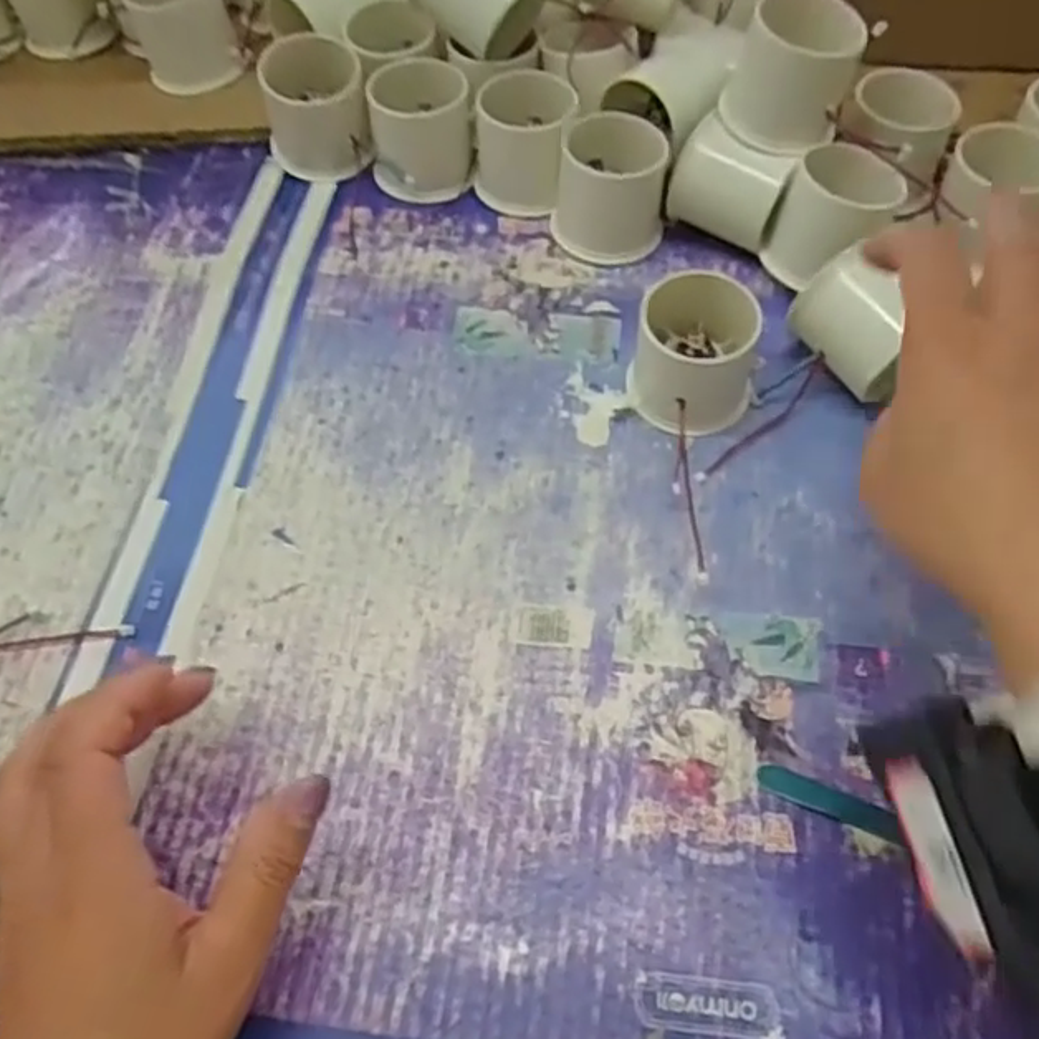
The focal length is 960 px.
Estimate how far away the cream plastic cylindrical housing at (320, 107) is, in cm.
51.1
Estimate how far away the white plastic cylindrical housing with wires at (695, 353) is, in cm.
43.0
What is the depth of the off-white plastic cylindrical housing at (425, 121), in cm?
50.6
